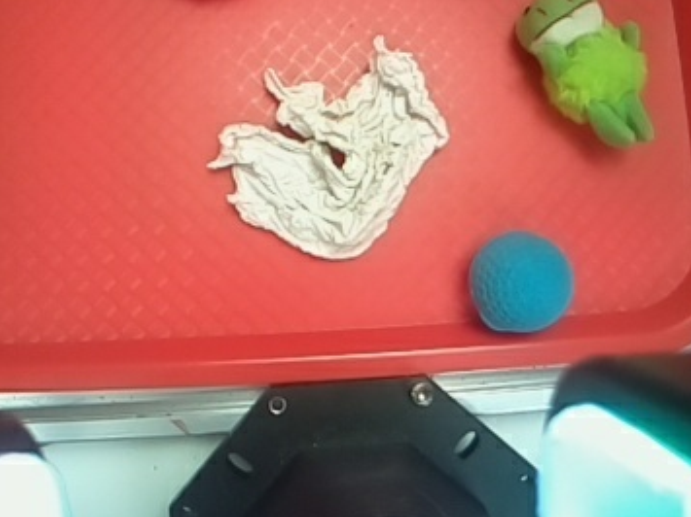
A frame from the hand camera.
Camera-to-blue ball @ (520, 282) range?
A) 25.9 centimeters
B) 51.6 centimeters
A) 25.9 centimeters
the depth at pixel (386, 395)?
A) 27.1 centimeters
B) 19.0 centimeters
A) 27.1 centimeters
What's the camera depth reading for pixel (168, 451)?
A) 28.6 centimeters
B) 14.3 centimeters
A) 28.6 centimeters
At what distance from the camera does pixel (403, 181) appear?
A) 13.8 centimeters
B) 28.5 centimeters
B) 28.5 centimeters
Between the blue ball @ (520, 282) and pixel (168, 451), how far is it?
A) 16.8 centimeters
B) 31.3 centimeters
A) 16.8 centimeters
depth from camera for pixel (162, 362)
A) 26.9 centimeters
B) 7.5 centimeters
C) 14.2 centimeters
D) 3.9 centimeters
A) 26.9 centimeters
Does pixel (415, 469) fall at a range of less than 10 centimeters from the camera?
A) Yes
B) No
B) No
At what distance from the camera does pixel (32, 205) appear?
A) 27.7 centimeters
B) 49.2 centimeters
A) 27.7 centimeters
